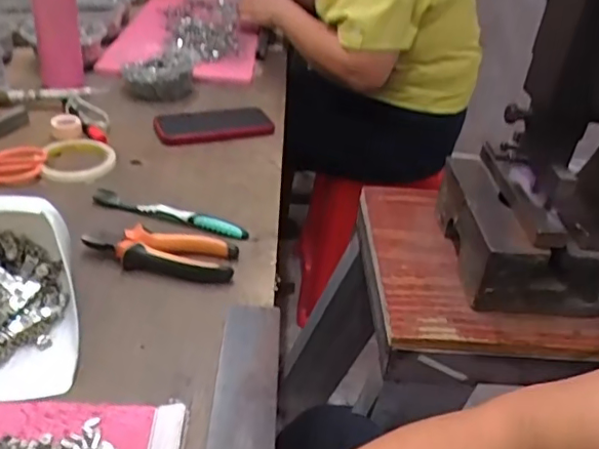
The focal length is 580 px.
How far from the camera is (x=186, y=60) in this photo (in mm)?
957

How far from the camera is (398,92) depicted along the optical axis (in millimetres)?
1238

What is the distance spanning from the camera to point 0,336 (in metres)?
0.462

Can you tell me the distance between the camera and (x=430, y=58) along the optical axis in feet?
4.121

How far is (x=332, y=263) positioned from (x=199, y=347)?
106.6 cm

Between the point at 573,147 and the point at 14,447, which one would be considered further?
the point at 573,147

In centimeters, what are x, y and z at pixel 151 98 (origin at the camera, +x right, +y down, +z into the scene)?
(-24.3, -20.6, 95.8)

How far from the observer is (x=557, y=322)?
62.4 centimetres

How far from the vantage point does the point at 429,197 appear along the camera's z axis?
2.693 ft

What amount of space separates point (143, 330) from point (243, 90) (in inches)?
22.63

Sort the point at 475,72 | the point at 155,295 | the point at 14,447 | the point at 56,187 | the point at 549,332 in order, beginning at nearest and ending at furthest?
the point at 14,447 → the point at 155,295 → the point at 549,332 → the point at 56,187 → the point at 475,72

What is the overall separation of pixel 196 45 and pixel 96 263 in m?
0.595

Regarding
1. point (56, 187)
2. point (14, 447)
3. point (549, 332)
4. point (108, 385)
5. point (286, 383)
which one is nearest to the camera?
point (14, 447)

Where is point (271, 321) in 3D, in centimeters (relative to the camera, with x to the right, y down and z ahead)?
(-2.5, 8.7, 52.1)

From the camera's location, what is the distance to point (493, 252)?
1.924 ft

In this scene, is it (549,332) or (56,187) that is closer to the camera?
(549,332)

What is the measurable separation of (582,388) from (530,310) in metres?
0.282

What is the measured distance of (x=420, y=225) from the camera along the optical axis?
780 mm

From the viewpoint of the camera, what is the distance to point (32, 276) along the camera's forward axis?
0.524 m

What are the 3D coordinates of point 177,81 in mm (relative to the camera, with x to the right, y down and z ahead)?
(-197, -232, 944)

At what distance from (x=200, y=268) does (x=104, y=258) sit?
0.330 feet

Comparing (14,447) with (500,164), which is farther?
(500,164)

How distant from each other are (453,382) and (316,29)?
816mm
